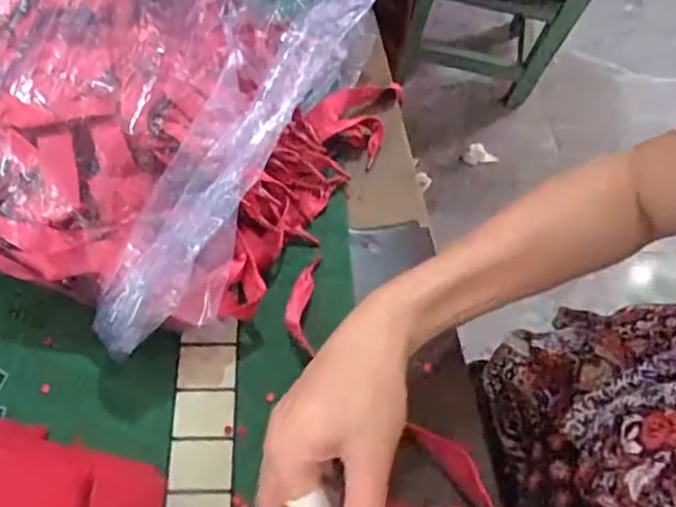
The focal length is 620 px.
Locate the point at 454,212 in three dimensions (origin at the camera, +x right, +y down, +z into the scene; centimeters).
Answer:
(20.5, -7.6, 112.6)

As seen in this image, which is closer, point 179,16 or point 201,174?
point 201,174

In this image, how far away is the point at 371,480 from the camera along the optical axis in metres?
0.325

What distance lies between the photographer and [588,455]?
1.348 ft

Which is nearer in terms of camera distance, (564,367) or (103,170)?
(103,170)

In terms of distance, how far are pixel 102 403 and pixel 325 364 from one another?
6.75 inches

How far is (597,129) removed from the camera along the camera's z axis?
117.8cm

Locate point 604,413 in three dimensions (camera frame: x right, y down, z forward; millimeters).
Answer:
(167, 99, 421)

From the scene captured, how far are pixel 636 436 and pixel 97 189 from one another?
13.68 inches

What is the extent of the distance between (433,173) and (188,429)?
0.794 m

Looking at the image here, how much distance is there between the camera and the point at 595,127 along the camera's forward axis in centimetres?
117.8

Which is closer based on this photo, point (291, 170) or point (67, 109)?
point (67, 109)

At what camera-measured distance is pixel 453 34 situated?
129.8cm

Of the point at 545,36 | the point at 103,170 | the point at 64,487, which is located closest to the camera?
the point at 64,487

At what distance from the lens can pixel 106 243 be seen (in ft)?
1.304

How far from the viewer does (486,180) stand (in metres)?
1.118

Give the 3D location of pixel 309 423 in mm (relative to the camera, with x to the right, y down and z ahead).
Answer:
(-16, 84, 325)

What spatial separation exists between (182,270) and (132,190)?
61 mm

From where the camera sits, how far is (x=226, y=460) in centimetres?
40.9

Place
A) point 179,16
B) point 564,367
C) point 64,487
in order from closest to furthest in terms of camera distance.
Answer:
point 64,487, point 179,16, point 564,367

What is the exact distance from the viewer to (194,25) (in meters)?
0.460

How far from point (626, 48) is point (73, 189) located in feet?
4.225

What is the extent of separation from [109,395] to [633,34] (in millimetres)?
1365
